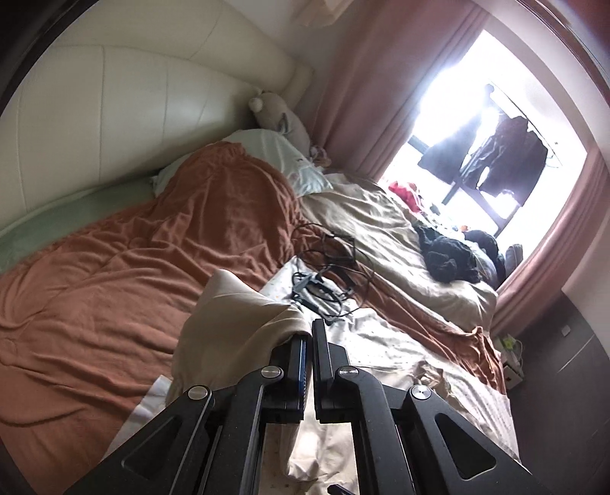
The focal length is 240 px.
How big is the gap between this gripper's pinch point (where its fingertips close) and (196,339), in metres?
0.078

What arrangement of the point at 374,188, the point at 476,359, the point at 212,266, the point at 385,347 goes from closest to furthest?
the point at 212,266, the point at 385,347, the point at 476,359, the point at 374,188

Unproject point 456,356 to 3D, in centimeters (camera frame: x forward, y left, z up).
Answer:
(74.0, -60.5, -37.3)

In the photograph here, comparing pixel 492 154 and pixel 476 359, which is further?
pixel 492 154

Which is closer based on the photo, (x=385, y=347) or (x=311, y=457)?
(x=311, y=457)

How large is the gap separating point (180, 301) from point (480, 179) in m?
2.138

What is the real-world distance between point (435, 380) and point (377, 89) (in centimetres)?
143.0

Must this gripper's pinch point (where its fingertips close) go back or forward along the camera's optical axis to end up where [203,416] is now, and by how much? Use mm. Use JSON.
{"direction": "back", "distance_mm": 78}

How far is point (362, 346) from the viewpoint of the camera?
56.4 centimetres

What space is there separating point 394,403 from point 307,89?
155.7cm

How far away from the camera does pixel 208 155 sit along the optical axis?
61.7cm

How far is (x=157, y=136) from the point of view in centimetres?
49.6

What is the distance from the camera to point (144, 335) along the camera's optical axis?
0.301 metres

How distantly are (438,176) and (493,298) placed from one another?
99.8 cm

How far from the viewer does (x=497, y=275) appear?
4.712 ft

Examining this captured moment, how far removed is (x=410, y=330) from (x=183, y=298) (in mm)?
680

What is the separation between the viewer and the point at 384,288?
2.538 feet

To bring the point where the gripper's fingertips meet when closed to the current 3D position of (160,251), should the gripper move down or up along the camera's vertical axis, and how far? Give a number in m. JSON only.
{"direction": "up", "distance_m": 0.060}

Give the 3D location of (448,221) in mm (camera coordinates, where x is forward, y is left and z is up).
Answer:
(1793, -1287, 380)

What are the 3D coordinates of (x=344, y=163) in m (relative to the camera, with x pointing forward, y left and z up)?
(1.307, -0.237, 0.603)

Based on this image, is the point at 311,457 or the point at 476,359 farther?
the point at 476,359

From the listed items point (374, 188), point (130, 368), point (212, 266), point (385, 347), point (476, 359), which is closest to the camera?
point (130, 368)

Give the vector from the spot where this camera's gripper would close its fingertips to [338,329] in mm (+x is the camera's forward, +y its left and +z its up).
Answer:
(426, -82, -130)

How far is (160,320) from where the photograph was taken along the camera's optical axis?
0.341 m

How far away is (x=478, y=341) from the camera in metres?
0.840

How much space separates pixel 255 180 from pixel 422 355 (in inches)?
29.90

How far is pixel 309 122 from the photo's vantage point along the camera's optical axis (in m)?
1.252
